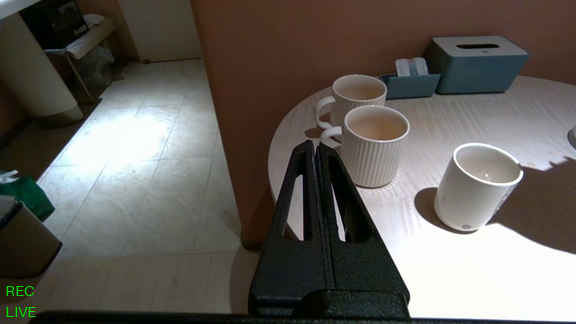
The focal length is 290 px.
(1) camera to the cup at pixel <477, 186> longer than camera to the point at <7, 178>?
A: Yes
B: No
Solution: B
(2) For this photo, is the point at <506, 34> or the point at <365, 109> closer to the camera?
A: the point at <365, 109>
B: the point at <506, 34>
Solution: A
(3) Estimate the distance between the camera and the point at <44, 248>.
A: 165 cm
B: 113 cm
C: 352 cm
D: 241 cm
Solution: B
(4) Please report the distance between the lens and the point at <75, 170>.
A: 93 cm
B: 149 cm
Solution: B
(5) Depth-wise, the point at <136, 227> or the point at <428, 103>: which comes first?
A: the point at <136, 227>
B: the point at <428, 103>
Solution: B
